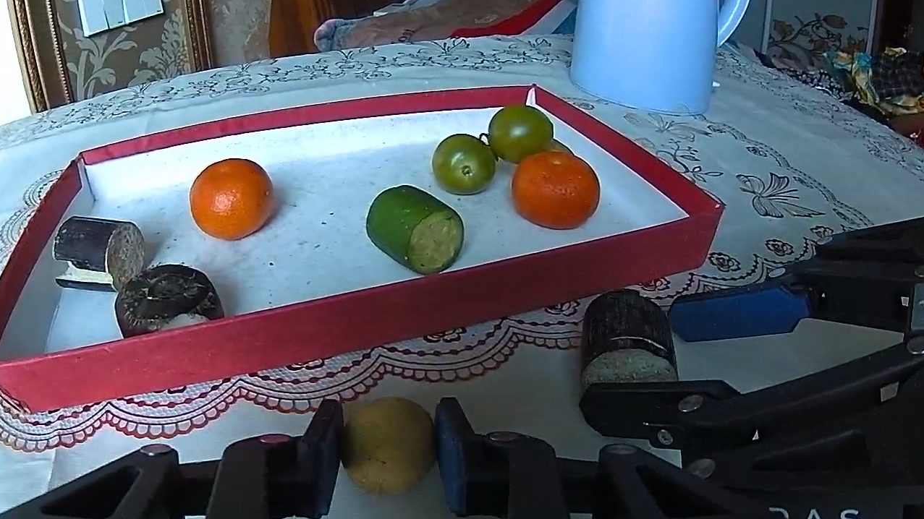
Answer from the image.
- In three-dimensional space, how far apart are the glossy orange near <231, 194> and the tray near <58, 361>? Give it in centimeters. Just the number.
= 12.1
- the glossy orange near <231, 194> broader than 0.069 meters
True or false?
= False
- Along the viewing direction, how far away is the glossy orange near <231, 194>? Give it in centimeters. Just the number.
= 24.9
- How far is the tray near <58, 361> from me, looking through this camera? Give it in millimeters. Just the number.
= 156
